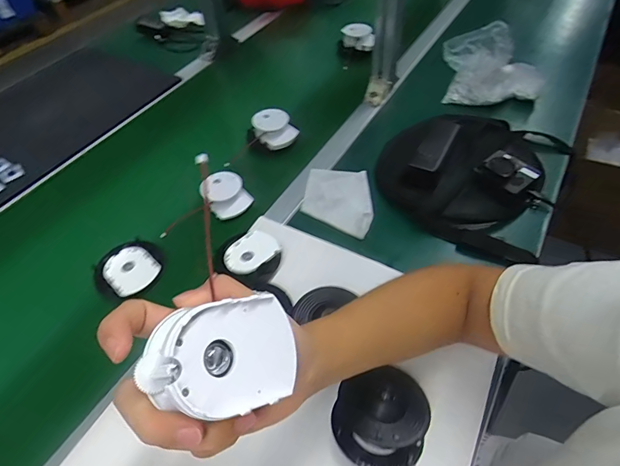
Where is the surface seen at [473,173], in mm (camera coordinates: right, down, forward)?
(258, -93, 620)

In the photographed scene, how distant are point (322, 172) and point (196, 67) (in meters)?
0.463

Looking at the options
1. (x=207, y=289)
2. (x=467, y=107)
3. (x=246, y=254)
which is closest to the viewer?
(x=207, y=289)

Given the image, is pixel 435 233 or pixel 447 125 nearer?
pixel 435 233

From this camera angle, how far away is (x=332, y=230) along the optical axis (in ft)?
1.954

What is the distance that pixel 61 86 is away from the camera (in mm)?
1184

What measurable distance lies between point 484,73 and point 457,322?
0.573m

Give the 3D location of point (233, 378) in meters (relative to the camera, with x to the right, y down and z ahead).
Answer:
(-0.041, 0.078, 0.212)

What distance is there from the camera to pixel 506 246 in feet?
1.841

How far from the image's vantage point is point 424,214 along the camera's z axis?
60.9 cm

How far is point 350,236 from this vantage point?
59.1 centimetres

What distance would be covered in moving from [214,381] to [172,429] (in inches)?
1.23

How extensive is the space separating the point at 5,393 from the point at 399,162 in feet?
2.866

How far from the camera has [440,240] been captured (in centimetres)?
58.9

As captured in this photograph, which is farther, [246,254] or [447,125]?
[447,125]

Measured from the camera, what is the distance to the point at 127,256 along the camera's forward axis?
0.570 metres

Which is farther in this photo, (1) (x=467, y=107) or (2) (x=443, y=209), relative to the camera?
(1) (x=467, y=107)

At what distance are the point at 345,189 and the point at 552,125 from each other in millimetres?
675

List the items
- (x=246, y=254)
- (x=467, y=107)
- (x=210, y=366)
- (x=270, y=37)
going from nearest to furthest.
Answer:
1. (x=210, y=366)
2. (x=246, y=254)
3. (x=467, y=107)
4. (x=270, y=37)

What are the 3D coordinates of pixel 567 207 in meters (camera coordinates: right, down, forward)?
(0.804, -0.078, 1.231)

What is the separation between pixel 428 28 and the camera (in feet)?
5.089

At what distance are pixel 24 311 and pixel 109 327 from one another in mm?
801

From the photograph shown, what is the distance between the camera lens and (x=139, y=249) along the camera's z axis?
570 millimetres
